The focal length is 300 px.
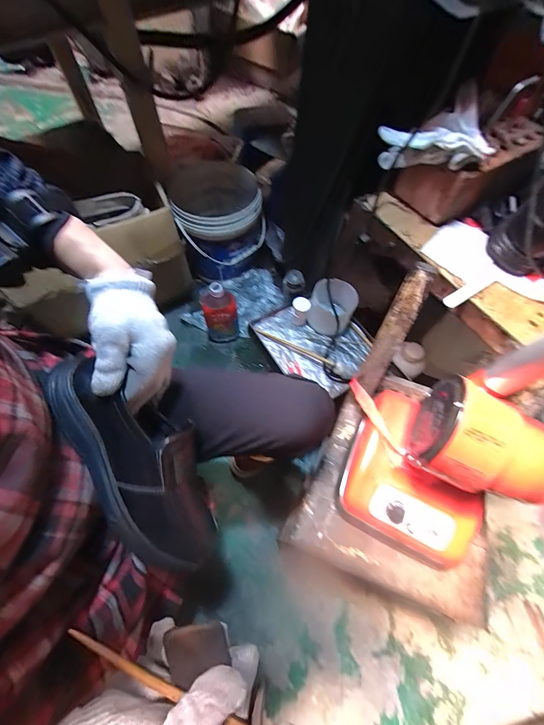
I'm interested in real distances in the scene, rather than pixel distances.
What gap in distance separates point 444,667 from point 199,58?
252.2 centimetres

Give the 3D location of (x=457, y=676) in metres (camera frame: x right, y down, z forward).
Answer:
(0.397, 0.670, 0.633)

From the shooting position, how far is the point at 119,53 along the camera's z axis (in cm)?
63.9

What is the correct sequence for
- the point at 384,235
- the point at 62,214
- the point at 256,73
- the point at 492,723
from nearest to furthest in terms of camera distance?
the point at 62,214
the point at 384,235
the point at 492,723
the point at 256,73

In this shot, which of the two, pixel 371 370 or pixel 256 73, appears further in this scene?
pixel 256 73

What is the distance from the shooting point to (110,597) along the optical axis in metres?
0.366

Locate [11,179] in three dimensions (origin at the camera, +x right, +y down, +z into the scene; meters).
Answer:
(-0.237, -0.166, 0.269)

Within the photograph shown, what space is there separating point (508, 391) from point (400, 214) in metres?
0.351

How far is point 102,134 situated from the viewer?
1.007m

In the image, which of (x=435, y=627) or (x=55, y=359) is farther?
(x=435, y=627)

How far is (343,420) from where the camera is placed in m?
0.543

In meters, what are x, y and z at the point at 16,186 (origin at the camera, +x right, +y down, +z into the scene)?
(-0.233, -0.161, 0.271)

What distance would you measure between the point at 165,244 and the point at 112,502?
27.28 inches

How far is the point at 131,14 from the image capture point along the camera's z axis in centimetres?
59.7

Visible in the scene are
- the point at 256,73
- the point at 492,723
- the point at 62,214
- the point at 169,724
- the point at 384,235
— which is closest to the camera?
the point at 169,724

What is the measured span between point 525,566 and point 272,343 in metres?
0.802

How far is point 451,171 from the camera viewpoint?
1.407 feet

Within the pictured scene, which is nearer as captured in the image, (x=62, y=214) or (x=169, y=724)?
(x=169, y=724)

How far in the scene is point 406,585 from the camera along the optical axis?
0.431 metres

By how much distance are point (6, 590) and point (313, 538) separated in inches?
14.12

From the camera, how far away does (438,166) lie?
442mm

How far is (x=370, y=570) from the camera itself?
0.435m

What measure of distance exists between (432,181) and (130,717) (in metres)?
0.678
